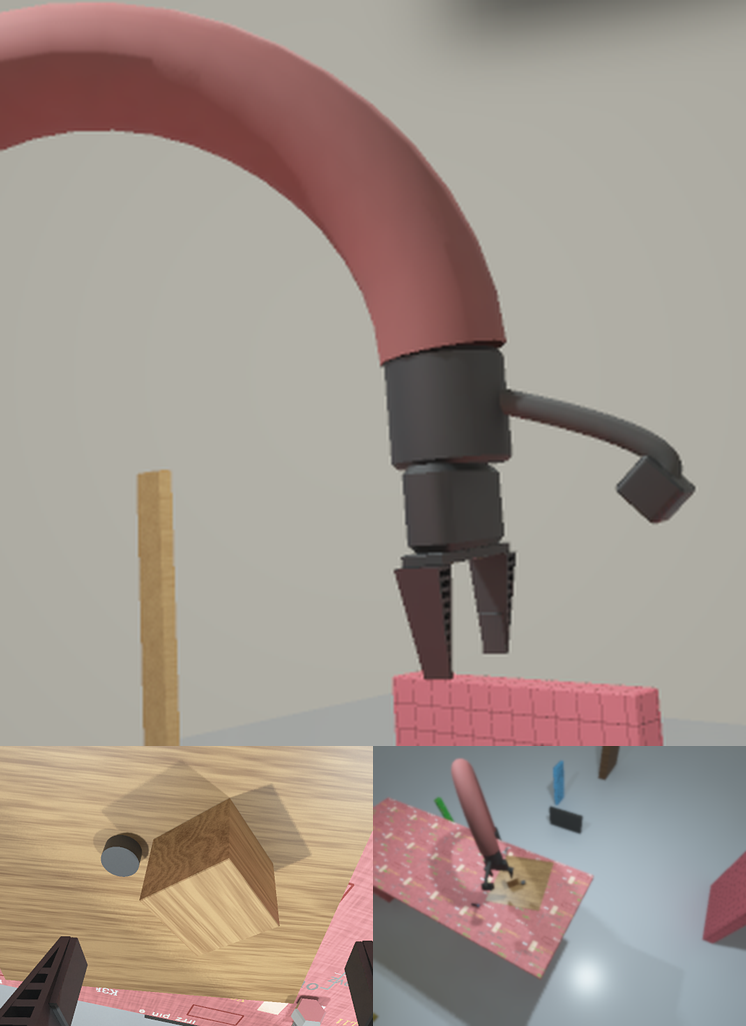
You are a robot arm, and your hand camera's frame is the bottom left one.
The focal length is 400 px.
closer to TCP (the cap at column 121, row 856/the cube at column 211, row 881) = The cube
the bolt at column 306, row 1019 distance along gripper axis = 0.097 meters
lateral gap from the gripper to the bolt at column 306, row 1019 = Right by 0.078 meters
